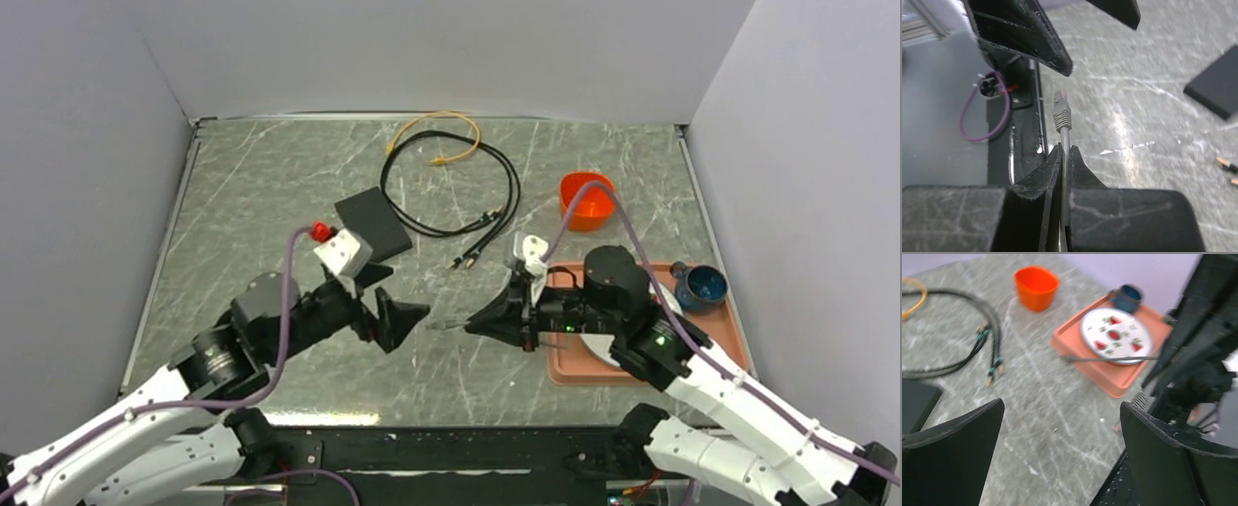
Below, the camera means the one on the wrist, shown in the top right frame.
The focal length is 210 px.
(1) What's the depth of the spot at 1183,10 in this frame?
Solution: Estimated at 55.6 cm.
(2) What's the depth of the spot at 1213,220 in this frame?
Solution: Estimated at 32.6 cm.
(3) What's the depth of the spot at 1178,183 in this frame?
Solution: Estimated at 36.0 cm.
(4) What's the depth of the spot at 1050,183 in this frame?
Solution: Estimated at 8.1 cm.
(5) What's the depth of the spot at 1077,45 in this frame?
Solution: Estimated at 56.1 cm.
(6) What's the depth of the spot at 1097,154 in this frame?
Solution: Estimated at 40.8 cm.
